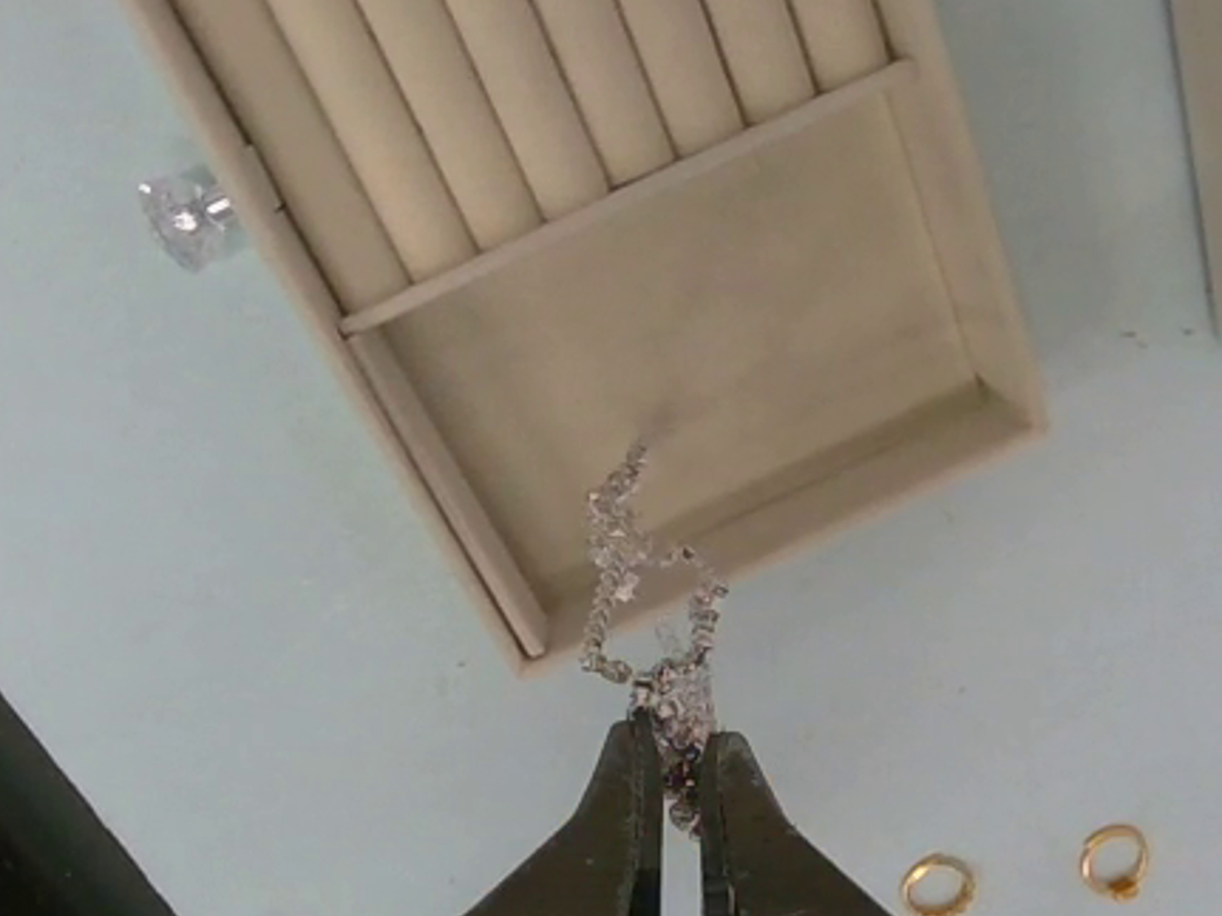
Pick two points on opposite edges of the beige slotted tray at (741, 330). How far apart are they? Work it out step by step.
Real size ~ 13.2 cm
Edge pixels: (303, 300), (930, 7)
Size in pixels = sqrt((930 - 303)**2 + (300 - 7)**2) = 692 px
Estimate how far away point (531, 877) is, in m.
0.09
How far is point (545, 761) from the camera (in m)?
0.29
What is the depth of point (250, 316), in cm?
23.6
